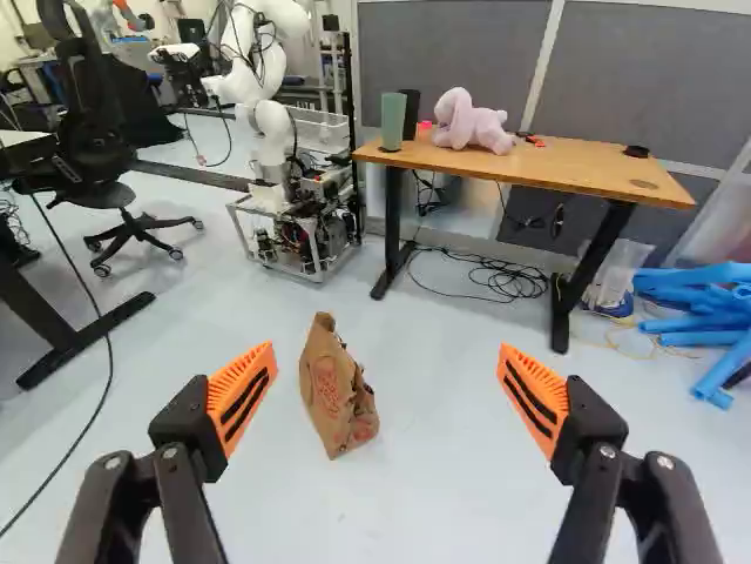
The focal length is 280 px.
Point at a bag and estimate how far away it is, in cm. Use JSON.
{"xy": [337, 394], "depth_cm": 87.2}
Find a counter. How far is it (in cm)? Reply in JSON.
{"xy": [576, 178], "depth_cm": 86.4}
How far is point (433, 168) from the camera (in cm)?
93.0
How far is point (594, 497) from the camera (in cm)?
8.9
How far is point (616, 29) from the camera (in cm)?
95.3
